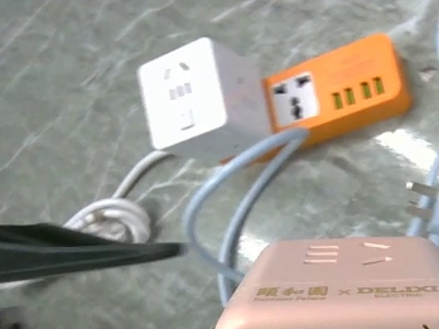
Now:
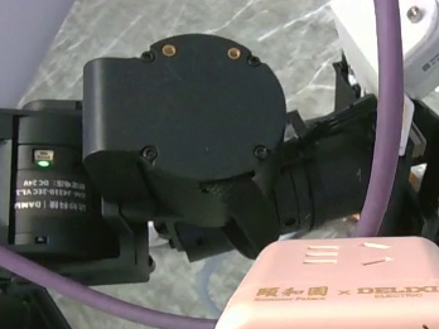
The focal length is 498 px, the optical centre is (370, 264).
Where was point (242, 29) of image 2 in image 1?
[191, 8]
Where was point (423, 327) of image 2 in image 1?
moved
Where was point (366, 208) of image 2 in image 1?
moved
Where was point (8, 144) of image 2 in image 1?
moved
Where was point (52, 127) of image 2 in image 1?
moved
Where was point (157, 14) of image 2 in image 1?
out of view
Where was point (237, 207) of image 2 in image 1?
moved
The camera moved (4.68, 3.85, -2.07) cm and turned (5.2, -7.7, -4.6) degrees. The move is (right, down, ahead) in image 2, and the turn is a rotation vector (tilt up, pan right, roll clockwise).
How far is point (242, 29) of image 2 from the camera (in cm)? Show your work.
In image 1: (191, 8)
Lens distortion: small
With the camera's turn undone = (191, 8) rotated by (-5.2, 7.7, 4.6) degrees = (287, 61)
Disparity in x = 287 − 242 = 45 px
Pixels from centre = 287 − 370 = -83 px
Depth = (focal length × move right − pixels from centre × move ahead) / disparity = (498 × 4.68 − (-83) × (-2.07)) / 45 = (2330.64 − 171.81) / 45 = 2158.83 / 45 = 48.0 cm
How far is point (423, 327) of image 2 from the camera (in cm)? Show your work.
In image 1: it moved, so can't triangulate
Estimated depth ≈ 9.9 cm
